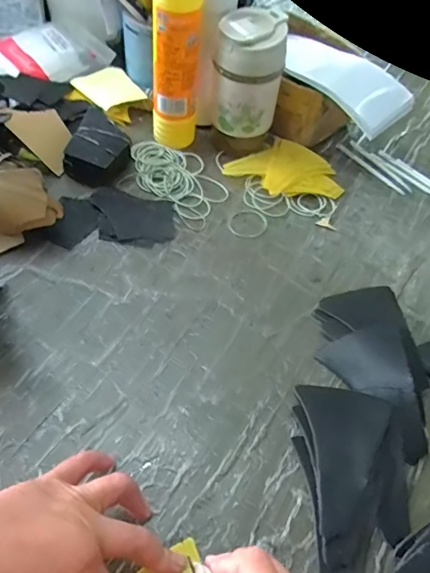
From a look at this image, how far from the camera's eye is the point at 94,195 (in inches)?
21.17

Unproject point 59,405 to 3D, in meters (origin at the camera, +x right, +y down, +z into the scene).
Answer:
(-0.135, 0.103, 0.398)

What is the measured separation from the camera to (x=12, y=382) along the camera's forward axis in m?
0.405

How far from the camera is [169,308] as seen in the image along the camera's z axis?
0.466 m

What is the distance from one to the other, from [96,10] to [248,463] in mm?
594

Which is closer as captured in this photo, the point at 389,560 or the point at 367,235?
the point at 389,560

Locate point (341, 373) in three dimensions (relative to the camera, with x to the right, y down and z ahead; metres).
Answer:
(0.120, 0.082, 0.436)

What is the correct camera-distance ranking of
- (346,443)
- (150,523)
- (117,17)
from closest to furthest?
1. (150,523)
2. (346,443)
3. (117,17)

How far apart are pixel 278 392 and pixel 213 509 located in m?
0.115

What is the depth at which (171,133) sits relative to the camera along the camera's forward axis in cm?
58.2

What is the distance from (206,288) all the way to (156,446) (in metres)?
0.170

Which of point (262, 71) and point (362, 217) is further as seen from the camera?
point (362, 217)

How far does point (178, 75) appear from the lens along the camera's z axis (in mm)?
516

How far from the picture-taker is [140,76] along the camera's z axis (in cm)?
64.3

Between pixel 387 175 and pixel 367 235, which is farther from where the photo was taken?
pixel 387 175

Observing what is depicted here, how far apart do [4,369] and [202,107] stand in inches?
15.58

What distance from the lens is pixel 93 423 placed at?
1.287ft

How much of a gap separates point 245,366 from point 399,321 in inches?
6.34

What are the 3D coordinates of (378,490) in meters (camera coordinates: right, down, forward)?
(0.133, 0.165, 0.373)

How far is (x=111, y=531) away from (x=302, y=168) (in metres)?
0.456

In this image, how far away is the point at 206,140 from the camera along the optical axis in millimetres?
610

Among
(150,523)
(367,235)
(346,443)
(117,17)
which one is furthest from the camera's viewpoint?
(117,17)

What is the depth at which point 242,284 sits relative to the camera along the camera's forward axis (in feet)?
1.612
